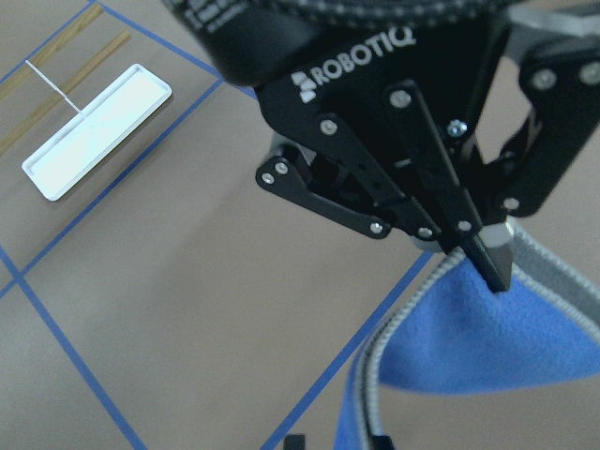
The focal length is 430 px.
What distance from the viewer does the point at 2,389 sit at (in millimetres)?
507

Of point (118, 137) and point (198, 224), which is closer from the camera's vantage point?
point (198, 224)

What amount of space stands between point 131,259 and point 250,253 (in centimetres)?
15.9

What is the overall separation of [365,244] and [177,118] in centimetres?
34.6

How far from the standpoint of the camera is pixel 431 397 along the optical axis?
393mm

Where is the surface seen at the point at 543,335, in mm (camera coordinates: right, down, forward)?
(111, 51, 199)

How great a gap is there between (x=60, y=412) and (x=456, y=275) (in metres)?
0.479

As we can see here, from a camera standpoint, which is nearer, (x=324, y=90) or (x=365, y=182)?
(x=324, y=90)

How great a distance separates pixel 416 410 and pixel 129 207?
1.408ft

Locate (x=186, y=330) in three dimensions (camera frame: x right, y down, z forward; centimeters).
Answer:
(-12.8, 11.9, 48.3)

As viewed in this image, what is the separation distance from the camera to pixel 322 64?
0.115 meters

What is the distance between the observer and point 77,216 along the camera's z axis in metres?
0.600

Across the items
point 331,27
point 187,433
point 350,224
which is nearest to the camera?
point 331,27

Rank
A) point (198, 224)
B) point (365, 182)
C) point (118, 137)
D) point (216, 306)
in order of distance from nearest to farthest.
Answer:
point (365, 182) → point (216, 306) → point (198, 224) → point (118, 137)

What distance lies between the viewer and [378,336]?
190 mm

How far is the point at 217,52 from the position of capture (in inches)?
4.34

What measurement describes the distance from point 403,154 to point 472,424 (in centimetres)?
33.2

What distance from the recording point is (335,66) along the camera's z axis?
0.115 m

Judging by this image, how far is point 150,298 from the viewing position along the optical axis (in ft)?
1.681

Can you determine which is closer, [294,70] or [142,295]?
[294,70]

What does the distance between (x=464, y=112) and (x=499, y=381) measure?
0.145m

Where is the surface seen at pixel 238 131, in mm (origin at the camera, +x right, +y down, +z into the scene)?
(-86, -126, 594)

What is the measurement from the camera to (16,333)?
21.20 inches
